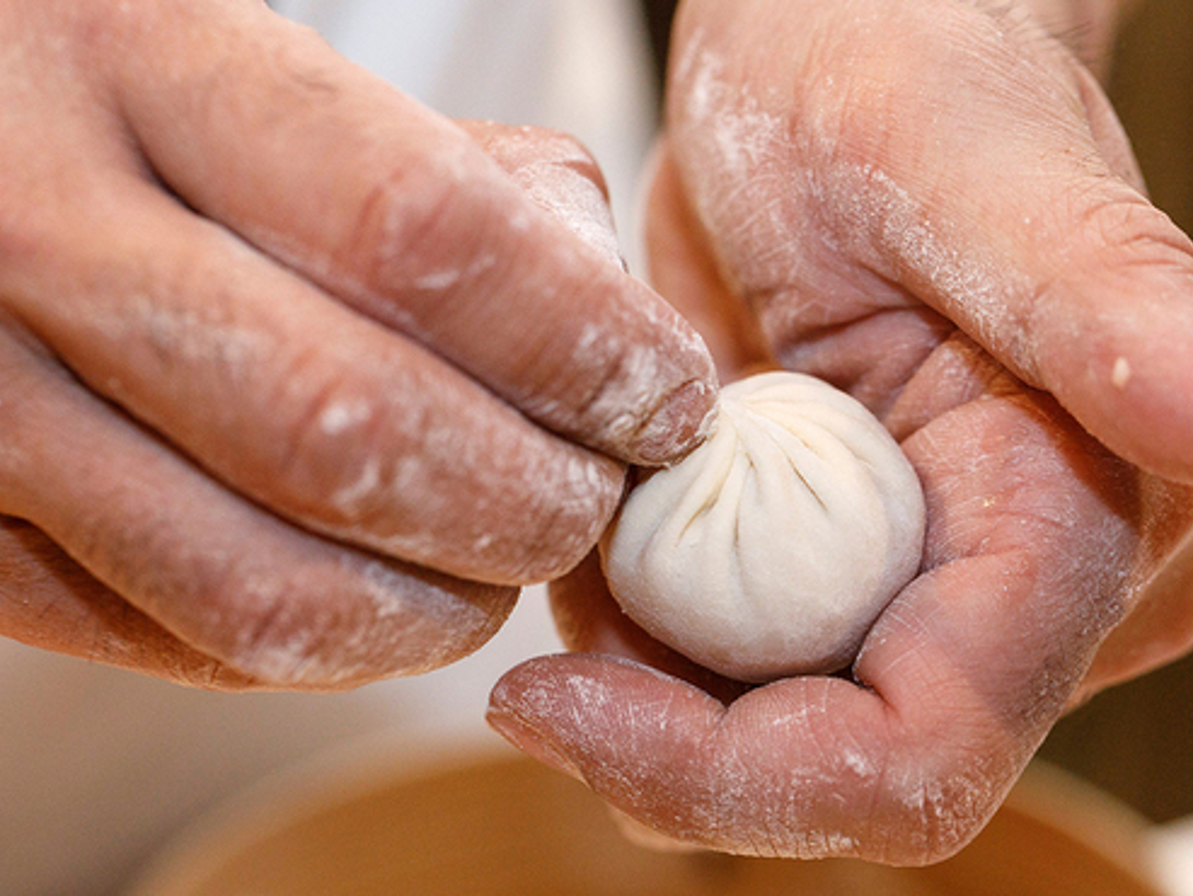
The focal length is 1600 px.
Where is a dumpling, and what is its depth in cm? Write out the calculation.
Location: (770, 533)
Edge pixels: (652, 633), (889, 437)
Size in the image = sqrt((889 - 652)^2 + (633 - 437)^2) = 308 px
Real size: about 3.7 cm
Distance from the camera = focal length * real size / size in the image = 1600 * 3.7 / 308 = 19.2 cm
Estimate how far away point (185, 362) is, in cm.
14.8
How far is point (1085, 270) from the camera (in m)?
0.17
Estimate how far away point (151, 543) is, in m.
0.16
